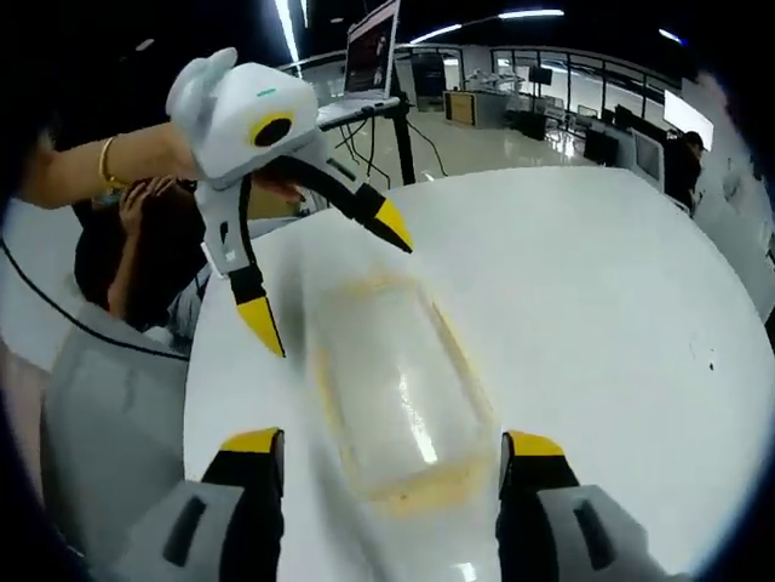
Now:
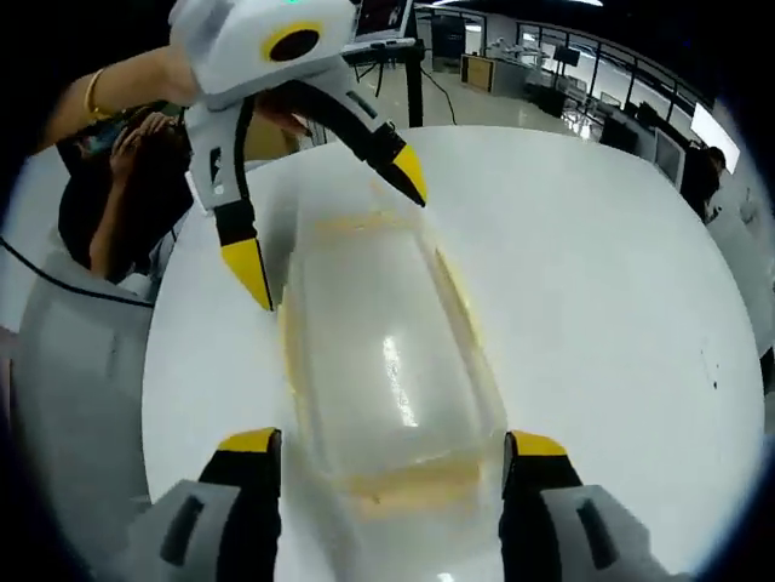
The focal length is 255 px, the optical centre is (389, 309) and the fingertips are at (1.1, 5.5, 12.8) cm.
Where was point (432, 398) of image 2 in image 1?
[438, 420]
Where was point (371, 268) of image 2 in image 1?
[378, 320]
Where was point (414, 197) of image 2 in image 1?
[401, 245]
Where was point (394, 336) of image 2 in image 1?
[403, 375]
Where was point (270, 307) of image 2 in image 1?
[283, 354]
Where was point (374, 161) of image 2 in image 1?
[362, 218]
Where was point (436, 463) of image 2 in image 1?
[446, 471]
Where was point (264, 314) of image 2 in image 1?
[282, 361]
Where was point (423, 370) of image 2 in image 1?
[428, 399]
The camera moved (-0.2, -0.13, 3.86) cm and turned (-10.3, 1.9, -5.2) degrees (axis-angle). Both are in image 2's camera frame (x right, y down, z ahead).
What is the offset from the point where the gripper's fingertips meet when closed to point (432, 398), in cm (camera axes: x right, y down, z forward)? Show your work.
Match in image 1: (438, 420)
Lens distortion: too large to triangulate
Estimated depth: about 13.3 cm
Right of the camera: about 2.4 cm
Down from the camera: about 4.9 cm
From the fingertips = (right, down, depth) - fingertips = (2.4, 4.9, 13.3) - (1.1, 5.5, 12.8) = (1.3, -0.6, 0.5) cm
Would closing now pinch that exact spot? maybe
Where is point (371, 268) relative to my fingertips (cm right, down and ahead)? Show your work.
Match in image 1: (378, 320)
Lens distortion: small
With the camera's turn undone = (378, 320) rotated by (10.3, -1.9, 5.2) degrees = (371, 273)
Parallax in y = 273 - 268 = 5 px, too small to triangulate
Estimated depth: about 17.9 cm
Right of the camera = (x - centre x) * depth / focal length = (371 - 389) * 17.9 / 255 = -1.3 cm
Down from the camera = (y - centre y) * depth / focal length = (268 - 309) * 17.9 / 255 = -2.9 cm
From the fingertips = (right, down, depth) - fingertips = (-1.3, -2.9, 17.9) - (1.1, 5.5, 12.8) = (-2.4, -8.4, 5.1) cm
Would closing now pinch that exact spot? no
